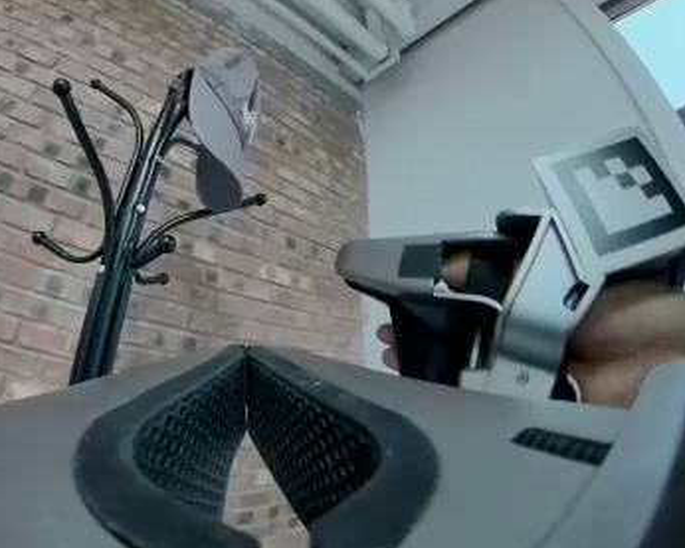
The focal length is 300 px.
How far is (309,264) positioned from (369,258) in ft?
2.80

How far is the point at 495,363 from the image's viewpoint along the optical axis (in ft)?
0.44

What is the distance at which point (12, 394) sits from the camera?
1.154ft

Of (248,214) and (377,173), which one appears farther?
(377,173)

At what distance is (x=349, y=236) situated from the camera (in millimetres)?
1224

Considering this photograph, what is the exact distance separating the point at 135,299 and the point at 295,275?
1.660 ft

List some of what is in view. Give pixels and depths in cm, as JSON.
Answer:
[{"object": "cap", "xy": [226, 123], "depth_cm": 27.4}, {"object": "stand", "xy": [109, 272], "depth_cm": 31.0}]

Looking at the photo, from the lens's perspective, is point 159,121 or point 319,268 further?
point 319,268

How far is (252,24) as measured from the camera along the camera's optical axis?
982 mm

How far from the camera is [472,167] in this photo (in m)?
1.15

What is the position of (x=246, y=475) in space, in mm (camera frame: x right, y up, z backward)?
(-221, -567, -755)

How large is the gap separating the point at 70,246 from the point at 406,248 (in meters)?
0.66

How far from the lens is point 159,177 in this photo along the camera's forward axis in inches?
24.80

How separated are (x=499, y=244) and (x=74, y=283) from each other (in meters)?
0.69

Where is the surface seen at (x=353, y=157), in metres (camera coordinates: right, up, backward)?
(0.070, 0.539, -1.361)

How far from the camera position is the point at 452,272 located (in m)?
0.15

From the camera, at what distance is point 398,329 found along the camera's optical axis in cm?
18.2

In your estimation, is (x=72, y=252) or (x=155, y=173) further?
(x=72, y=252)
